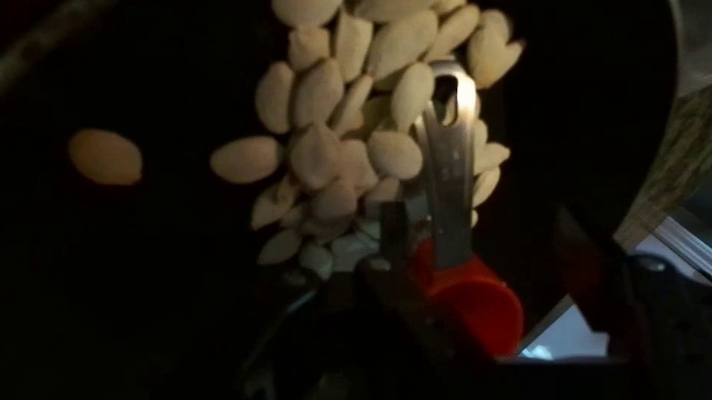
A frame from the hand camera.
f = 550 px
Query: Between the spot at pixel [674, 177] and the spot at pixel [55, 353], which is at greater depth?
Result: spot at pixel [674, 177]
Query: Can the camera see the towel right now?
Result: No
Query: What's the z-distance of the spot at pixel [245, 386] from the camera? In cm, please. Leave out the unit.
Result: 9
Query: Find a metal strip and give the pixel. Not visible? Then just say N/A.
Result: [449, 171]
